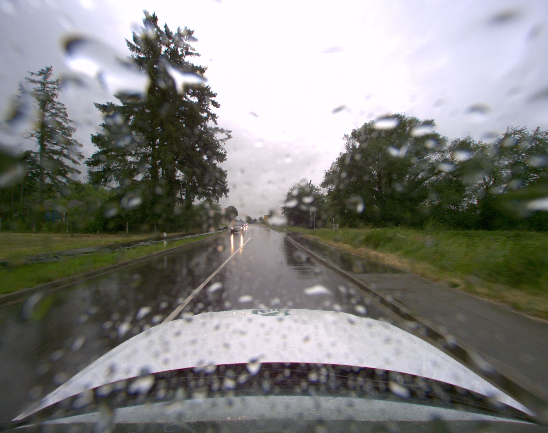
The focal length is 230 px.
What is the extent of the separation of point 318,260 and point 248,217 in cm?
4846

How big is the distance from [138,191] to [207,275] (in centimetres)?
1860

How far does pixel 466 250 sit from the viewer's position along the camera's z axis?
674 cm

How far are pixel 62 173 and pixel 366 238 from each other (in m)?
42.7

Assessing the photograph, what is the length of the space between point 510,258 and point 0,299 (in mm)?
10271

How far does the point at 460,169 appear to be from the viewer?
34.0 m

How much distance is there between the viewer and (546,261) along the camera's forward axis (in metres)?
4.56

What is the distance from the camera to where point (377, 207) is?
4183 centimetres

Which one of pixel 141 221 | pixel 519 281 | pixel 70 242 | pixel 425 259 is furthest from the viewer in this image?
pixel 141 221

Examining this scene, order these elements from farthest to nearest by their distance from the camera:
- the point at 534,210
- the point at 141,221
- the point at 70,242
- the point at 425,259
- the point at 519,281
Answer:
the point at 534,210
the point at 141,221
the point at 70,242
the point at 425,259
the point at 519,281

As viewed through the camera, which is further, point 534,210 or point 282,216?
point 282,216

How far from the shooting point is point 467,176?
3437 centimetres

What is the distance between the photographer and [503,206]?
33.4 metres

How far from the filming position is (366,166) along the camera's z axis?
122 ft

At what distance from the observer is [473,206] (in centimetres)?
4196

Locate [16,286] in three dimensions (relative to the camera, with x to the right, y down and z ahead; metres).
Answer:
(-5.66, 1.53, 4.96)

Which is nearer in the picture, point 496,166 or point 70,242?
point 70,242

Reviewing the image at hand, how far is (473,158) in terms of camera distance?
3188cm

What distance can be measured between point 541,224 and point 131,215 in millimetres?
51645

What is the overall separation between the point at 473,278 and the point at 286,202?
2675 inches

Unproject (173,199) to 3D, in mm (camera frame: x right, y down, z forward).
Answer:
(-11454, -1914, 26383)

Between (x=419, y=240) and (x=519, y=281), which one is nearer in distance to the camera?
(x=519, y=281)

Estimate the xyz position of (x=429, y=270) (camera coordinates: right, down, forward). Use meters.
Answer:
(4.18, 1.44, 6.41)
